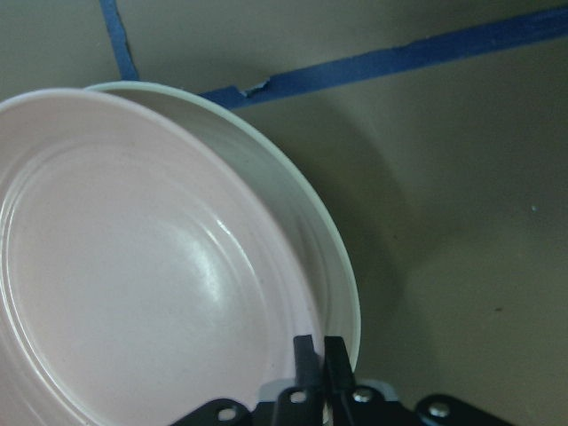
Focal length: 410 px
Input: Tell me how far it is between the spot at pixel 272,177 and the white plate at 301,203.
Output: About 1.6 centimetres
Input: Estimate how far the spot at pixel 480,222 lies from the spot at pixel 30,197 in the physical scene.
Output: About 19.8 centimetres
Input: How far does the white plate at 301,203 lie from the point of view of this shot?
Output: About 16.6 centimetres
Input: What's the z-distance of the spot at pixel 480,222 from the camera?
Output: About 16.6 centimetres
